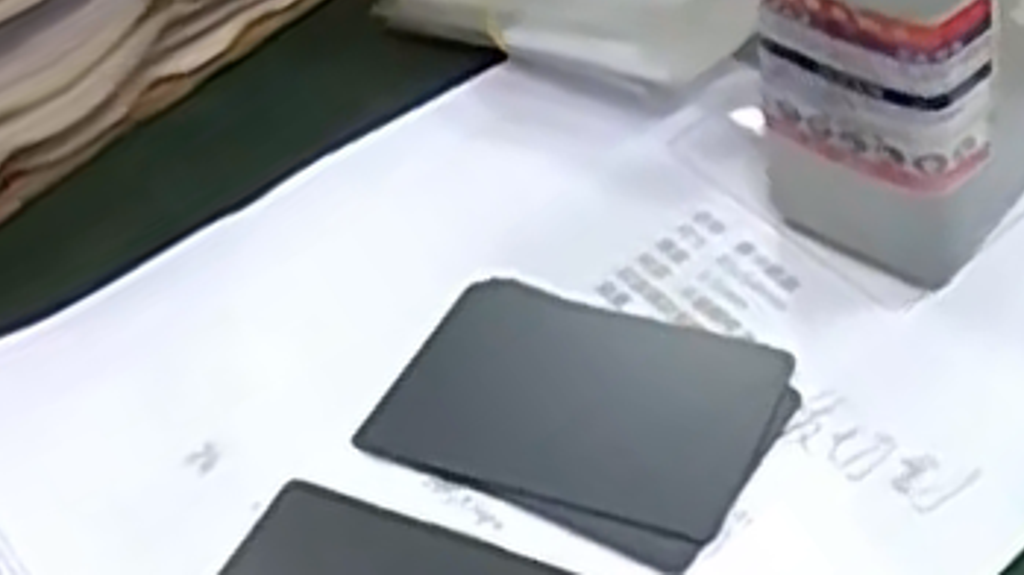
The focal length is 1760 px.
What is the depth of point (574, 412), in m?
0.396
